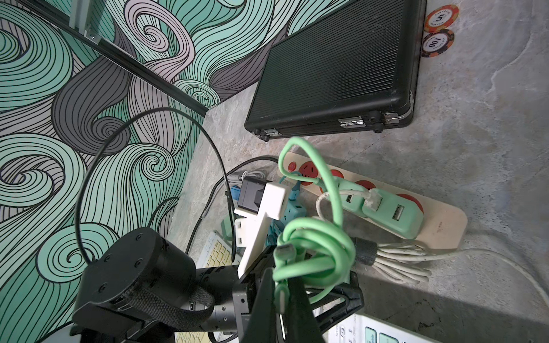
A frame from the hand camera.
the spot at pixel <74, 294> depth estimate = 481 mm
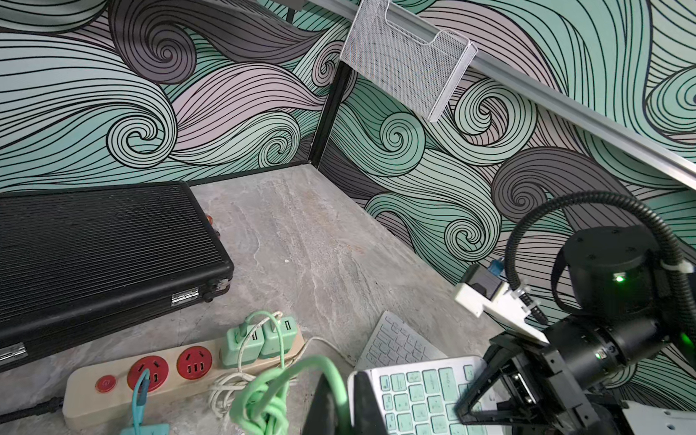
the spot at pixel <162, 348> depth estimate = 350 mm
